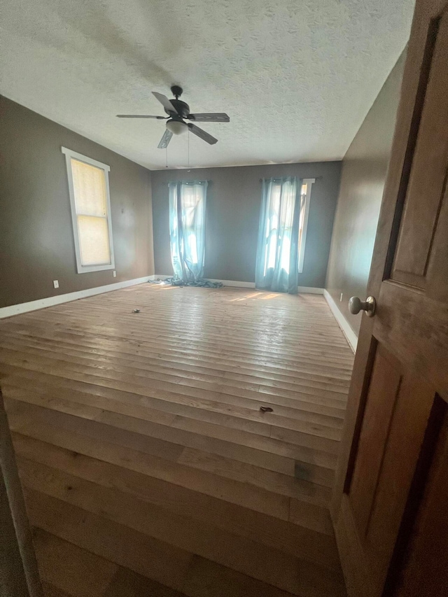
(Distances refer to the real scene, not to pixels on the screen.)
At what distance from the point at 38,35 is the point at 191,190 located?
3400 mm

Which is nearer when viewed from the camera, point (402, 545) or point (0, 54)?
point (402, 545)

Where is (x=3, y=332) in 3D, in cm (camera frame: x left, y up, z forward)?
(243, -37, 247)

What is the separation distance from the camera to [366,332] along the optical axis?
71 cm

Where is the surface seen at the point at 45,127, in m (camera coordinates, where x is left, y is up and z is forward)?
(2.50, 2.40, 3.15)

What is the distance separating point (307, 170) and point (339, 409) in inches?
181

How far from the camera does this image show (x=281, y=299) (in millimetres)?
4406

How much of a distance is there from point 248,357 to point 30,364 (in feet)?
6.08

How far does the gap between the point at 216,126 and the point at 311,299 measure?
10.9ft

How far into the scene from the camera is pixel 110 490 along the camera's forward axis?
3.17ft

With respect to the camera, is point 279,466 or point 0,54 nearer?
point 279,466

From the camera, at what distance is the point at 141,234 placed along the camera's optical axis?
538 centimetres

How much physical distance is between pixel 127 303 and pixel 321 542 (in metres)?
3.67

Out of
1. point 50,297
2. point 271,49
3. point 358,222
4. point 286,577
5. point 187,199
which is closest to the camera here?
point 286,577

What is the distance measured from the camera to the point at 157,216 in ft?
18.5

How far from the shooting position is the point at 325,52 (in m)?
1.92

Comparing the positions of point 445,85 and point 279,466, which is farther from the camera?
point 279,466

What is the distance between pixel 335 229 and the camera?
4188 mm

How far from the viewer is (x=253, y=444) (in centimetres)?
121

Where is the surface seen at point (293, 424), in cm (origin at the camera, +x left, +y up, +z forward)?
(-42, -76, 135)

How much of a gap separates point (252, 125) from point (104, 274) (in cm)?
364

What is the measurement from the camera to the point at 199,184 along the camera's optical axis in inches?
200

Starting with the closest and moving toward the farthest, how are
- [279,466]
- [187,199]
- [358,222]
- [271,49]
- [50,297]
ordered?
[279,466]
[271,49]
[358,222]
[50,297]
[187,199]
